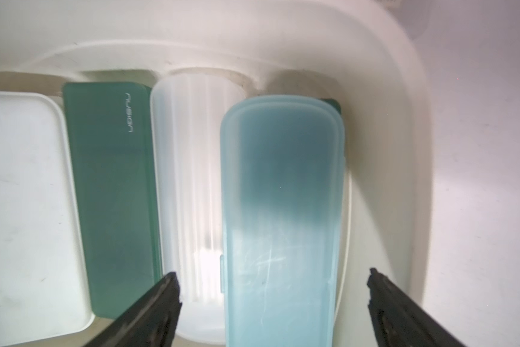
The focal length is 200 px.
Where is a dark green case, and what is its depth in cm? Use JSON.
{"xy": [108, 117], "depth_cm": 15.4}
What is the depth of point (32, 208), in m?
0.160
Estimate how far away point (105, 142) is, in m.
0.157
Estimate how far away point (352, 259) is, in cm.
17.7
